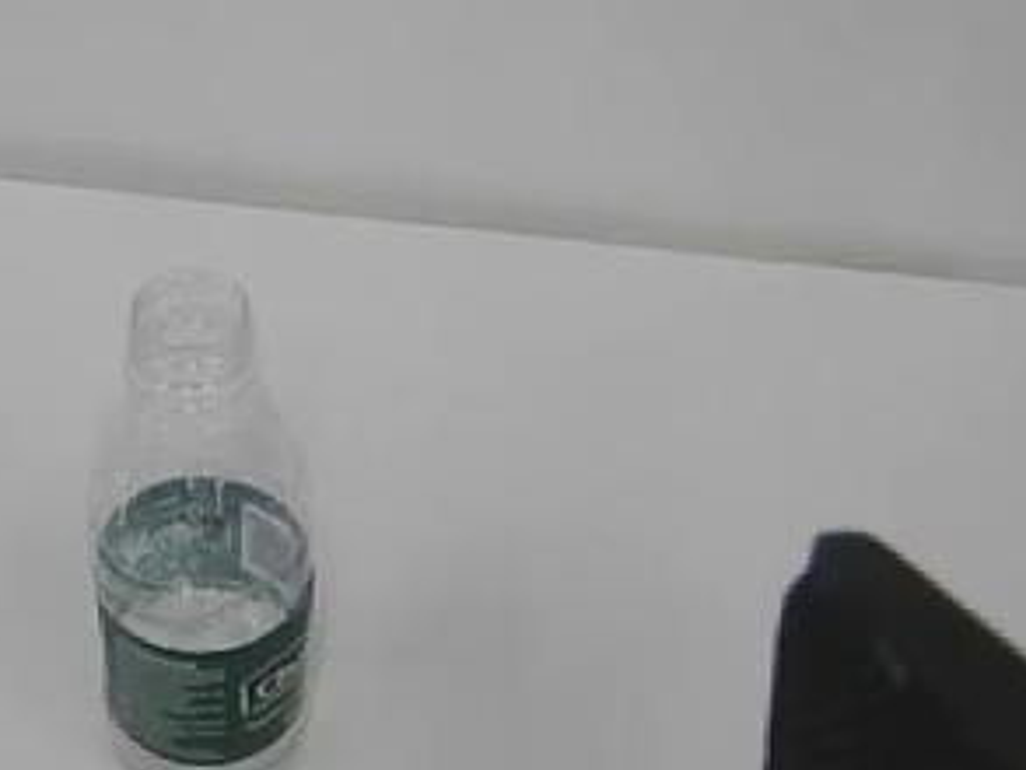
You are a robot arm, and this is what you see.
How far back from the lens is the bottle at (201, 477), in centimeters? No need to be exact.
roughly 42cm
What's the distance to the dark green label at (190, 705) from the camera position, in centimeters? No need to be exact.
roughly 46cm
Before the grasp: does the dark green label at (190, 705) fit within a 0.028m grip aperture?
no
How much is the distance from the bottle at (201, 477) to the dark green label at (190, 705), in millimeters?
roughly 78mm
